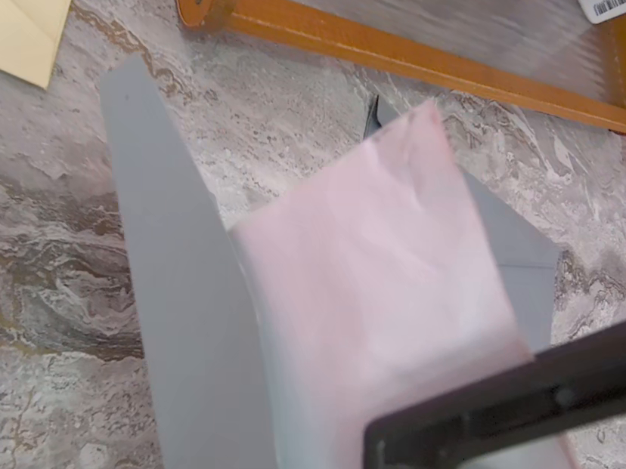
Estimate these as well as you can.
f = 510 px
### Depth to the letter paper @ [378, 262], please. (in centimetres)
10.0 centimetres

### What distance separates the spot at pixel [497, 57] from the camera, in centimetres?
41.6 centimetres

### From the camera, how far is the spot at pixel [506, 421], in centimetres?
7.7 centimetres

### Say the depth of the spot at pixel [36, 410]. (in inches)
6.8 inches

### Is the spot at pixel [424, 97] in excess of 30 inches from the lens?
no

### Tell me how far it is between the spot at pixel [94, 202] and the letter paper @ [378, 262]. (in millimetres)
146 millimetres

